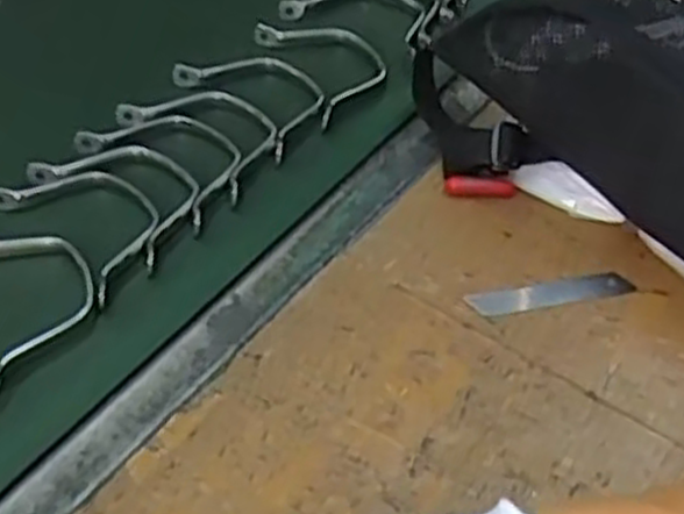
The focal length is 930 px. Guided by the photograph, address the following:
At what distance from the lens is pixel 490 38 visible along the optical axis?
613 mm

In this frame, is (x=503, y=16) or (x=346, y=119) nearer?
(x=503, y=16)

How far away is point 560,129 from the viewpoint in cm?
58.8

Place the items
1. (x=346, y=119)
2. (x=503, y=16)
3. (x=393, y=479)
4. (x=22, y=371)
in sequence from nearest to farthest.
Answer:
(x=393, y=479) → (x=22, y=371) → (x=503, y=16) → (x=346, y=119)

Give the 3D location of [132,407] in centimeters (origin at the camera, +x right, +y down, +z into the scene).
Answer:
(-11.7, 8.4, 52.2)

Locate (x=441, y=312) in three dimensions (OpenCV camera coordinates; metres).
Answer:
(0.061, 0.034, 0.562)

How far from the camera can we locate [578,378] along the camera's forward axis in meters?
0.529

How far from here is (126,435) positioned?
512 millimetres

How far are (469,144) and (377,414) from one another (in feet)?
0.709

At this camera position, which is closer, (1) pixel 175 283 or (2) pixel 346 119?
(1) pixel 175 283

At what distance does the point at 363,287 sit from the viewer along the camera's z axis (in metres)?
0.573

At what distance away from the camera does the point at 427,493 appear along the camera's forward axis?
0.486 metres

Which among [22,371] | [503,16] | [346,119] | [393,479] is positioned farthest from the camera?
[346,119]

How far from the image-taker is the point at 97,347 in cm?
55.4

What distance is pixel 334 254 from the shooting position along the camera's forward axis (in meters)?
0.591

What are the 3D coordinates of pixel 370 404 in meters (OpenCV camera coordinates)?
(0.016, 0.083, 0.521)

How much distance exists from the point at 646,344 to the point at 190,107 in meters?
0.367

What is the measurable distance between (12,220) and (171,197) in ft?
0.340

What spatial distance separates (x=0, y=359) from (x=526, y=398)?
0.294m

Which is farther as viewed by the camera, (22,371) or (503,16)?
(503,16)

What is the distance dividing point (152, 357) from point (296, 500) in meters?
0.128

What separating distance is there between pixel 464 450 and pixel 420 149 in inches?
9.40

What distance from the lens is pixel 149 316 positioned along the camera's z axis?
0.567 m
